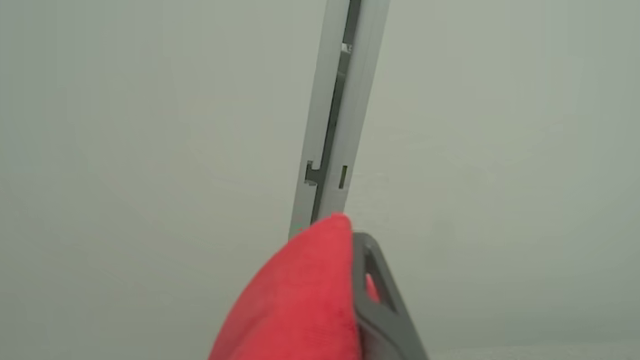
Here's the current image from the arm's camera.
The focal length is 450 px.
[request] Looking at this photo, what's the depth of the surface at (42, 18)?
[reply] 50.6 cm
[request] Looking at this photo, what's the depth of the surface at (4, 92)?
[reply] 51.8 cm
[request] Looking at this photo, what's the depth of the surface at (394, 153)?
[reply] 69.2 cm
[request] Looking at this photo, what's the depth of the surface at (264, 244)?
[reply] 67.6 cm
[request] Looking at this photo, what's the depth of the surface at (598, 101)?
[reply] 77.0 cm
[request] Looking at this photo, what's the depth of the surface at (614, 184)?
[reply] 84.4 cm
